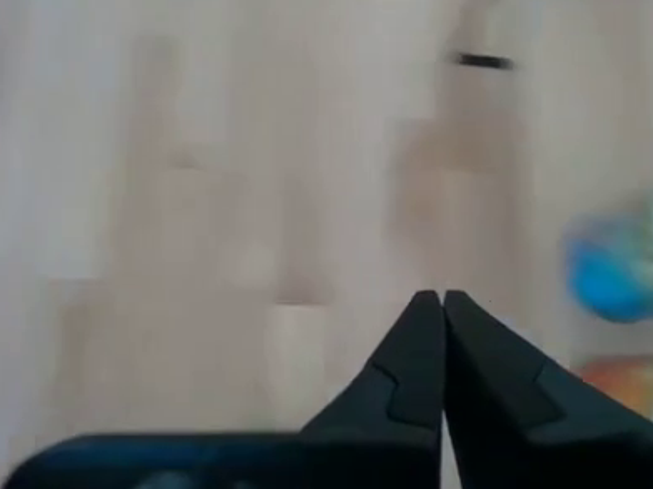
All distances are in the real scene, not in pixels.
- Euclidean distance the point at <505, 458> to the point at <316, 244>: 39.9 centimeters.
- viewer distance to the point at <486, 242>: 46.3 centimeters.
- dist the point at <91, 401> to the point at <486, 242>: 34.1 centimeters.
- range the point at <246, 144> to the point at <323, 15>: 15.0 centimeters.
- closer one (the point at <505, 458>, the point at <246, 144>): The point at <505, 458>.
- the point at <323, 15> range from camera: 51.0 centimeters.
